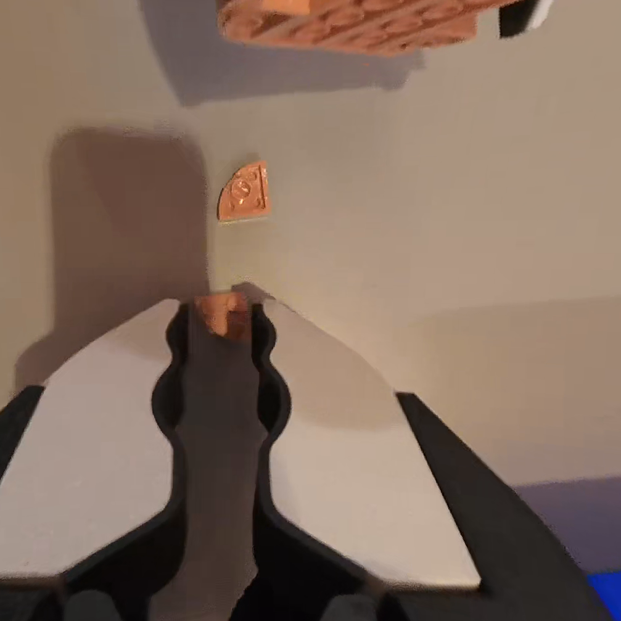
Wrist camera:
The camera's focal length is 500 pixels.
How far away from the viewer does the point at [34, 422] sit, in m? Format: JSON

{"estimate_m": 0.078}

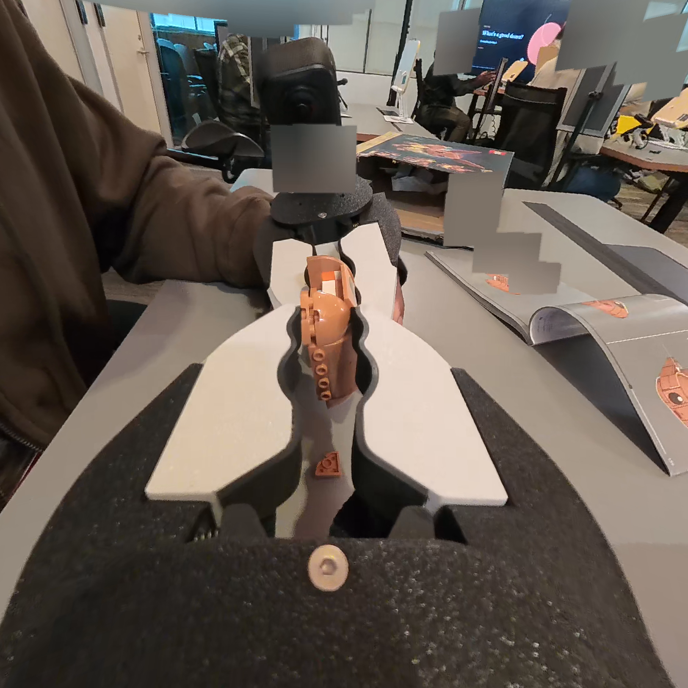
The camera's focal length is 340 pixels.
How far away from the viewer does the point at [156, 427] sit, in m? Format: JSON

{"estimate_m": 0.074}

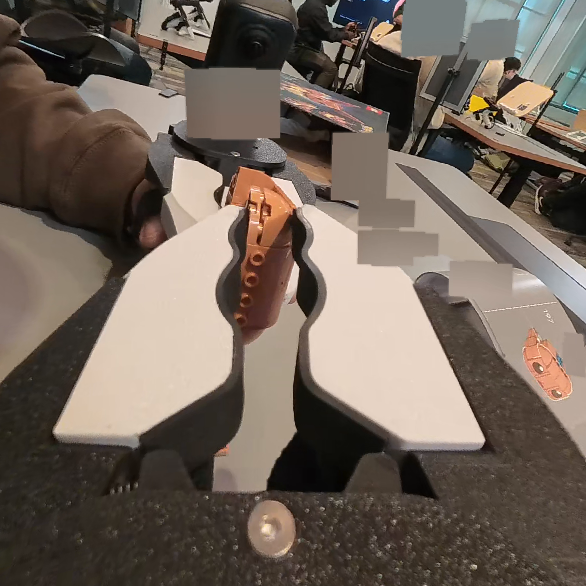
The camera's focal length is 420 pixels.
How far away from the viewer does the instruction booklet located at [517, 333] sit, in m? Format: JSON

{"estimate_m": 0.355}

